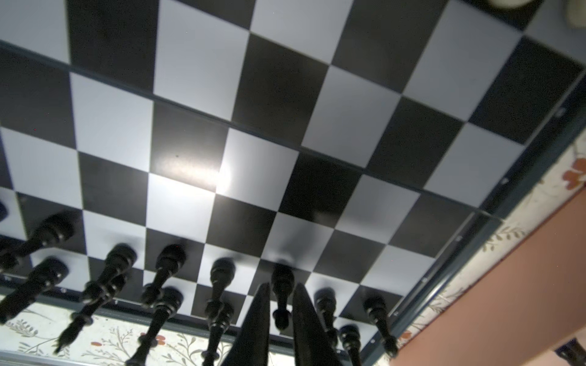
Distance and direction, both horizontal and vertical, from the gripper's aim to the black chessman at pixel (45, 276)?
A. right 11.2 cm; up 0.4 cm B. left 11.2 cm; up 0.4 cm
B.
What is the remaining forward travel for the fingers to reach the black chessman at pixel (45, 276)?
0.7 cm
